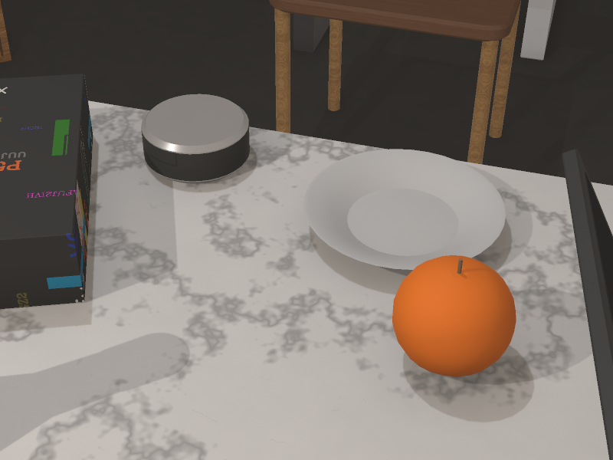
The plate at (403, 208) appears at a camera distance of 0.777 m.
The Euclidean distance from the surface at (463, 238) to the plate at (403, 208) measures 0.057 m.
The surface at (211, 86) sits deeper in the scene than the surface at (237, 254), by 1.763 m.
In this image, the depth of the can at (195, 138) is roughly 0.794 m.
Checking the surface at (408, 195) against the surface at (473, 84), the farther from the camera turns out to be the surface at (473, 84).
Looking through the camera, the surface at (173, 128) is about 0.805 m away.
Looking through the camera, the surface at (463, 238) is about 0.743 m away.
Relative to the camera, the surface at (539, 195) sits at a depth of 0.799 m.
